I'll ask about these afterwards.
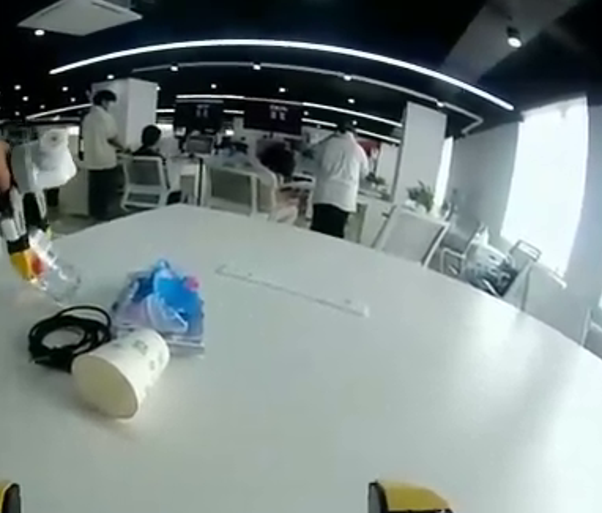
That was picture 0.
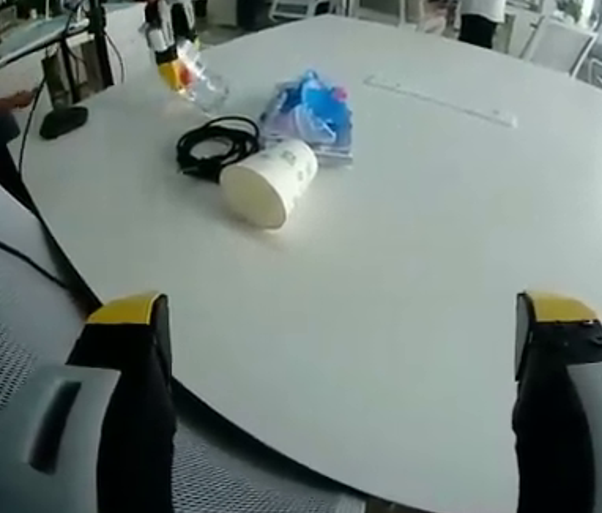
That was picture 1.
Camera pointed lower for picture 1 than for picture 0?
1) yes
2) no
1)
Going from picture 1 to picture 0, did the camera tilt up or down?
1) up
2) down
1)
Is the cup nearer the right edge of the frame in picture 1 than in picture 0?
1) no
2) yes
2)
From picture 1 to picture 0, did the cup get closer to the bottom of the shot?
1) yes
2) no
1)
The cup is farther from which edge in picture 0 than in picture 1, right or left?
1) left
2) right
2)
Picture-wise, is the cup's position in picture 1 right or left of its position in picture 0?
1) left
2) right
2)
